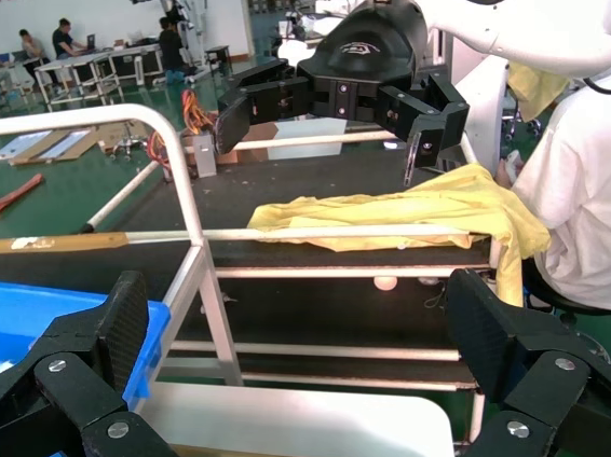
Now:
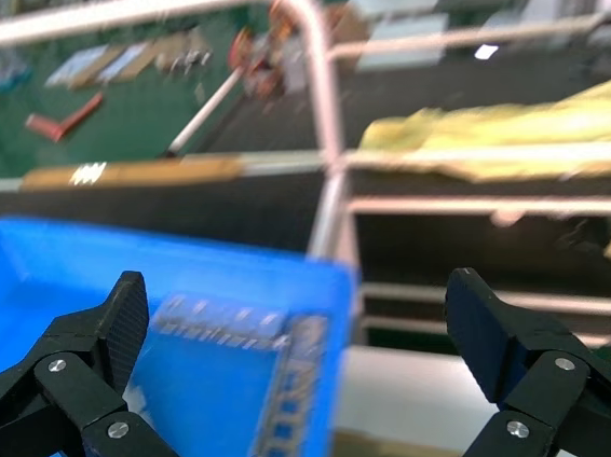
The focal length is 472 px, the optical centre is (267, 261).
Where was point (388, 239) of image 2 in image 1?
[283, 306]
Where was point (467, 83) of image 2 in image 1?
[345, 175]
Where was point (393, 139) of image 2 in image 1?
[273, 220]
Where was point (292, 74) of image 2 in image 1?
[201, 165]
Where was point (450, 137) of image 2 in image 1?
[317, 218]
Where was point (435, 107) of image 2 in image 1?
[310, 195]
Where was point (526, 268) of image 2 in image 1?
[394, 327]
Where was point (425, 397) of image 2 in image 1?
[262, 420]
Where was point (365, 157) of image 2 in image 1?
[247, 235]
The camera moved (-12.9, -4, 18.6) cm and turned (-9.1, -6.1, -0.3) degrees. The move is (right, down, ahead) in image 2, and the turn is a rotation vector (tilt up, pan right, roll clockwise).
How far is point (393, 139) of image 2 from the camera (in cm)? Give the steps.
In image 1: (273, 220)
Lens distortion: small
Without the rotation = (273, 220) rotated by (9.1, 6.1, 0.3) degrees = (325, 142)
Shift in x = 325 - 393 = -68 px
Pixels from centre = 325 - 267 = 58 px
Depth = (focal length · move right - pixels from centre · move ahead) / shift = (472 · (-12.9) - 58 · 18.6) / (-68) = (-6088.8 - 1078.8) / (-68) = -7167.6 / (-68) = 105.4 cm
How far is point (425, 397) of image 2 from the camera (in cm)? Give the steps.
In image 1: (262, 420)
Lens distortion: small
Without the rotation = (262, 420) rotated by (9.1, 6.1, 0.3) degrees = (311, 341)
Shift in x = 311 - 425 = -114 px
Pixels from centre = 311 - 267 = 44 px
Depth = (focal length · move right - pixels from centre · move ahead) / shift = (472 · (-12.9) - 44 · 18.6) / (-114) = (-6088.8 - 818.4) / (-114) = -6907.2 / (-114) = 60.6 cm
